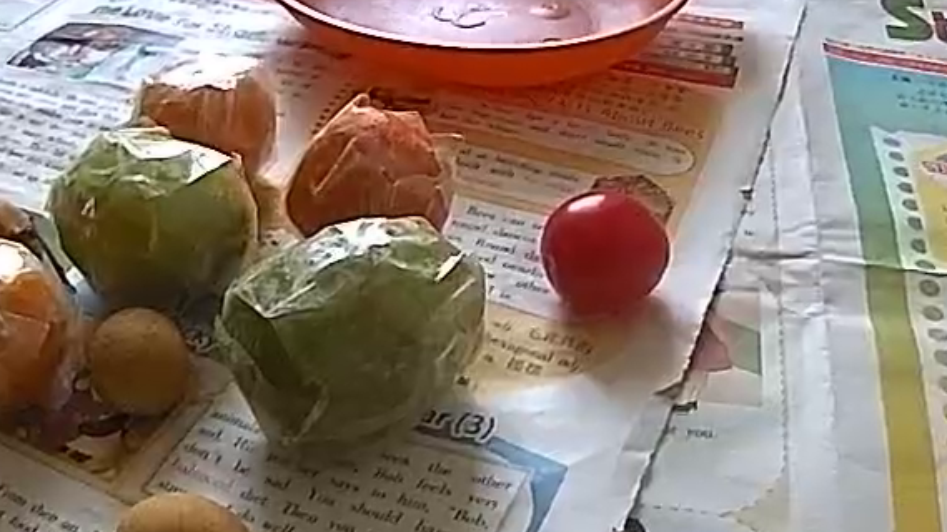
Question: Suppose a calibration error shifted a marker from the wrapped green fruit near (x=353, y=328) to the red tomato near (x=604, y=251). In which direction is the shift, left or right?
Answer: Right

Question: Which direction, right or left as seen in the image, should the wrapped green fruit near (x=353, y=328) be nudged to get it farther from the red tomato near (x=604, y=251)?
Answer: Left

